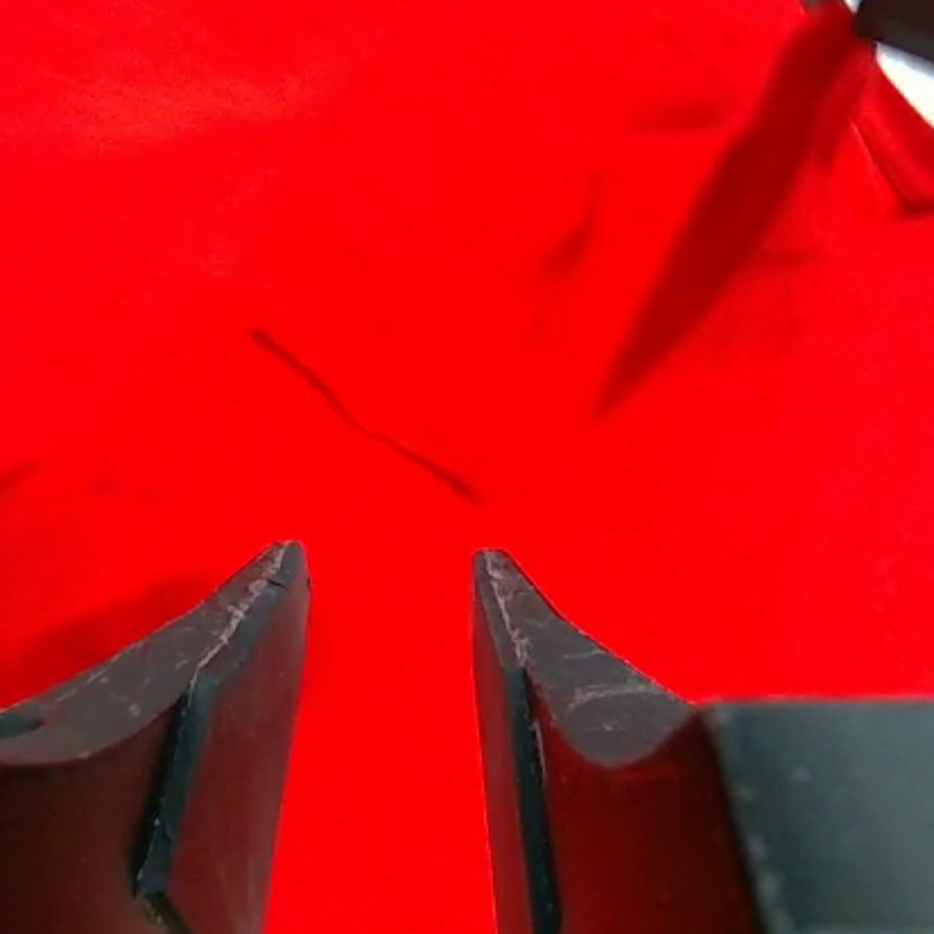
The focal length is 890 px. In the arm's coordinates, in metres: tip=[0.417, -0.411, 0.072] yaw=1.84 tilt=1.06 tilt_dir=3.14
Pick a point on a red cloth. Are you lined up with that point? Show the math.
Red cloth: pixel (75, 193)
Spot straight below the gripper: (296, 566)
Offset right in the picture ≈ -0.049 m
Offset up in the picture ≈ 0.076 m
Picture right, in the arm's axes = (cos(yaw), sin(yaw)) = (cos(1.84), sin(1.84)) = (-0.266, 0.964)
Picture up, in the arm's axes = (-sin(yaw), cos(yaw)) = (-0.964, -0.266)
Move = offset right × picture right + offset up × picture up = -0.049 × (-0.266, 0.964) + 0.076 × (-0.964, -0.266) = (-0.060, -0.067) m
New position = tip + move = (0.417, -0.411) + (-0.060, -0.067) = (0.357, -0.478) m
Distance to move = √((-0.060)² + (-0.067)²) = 0.090 m
Lined up (within 0.02 m)? 0.090 ≥ 0.02, so no
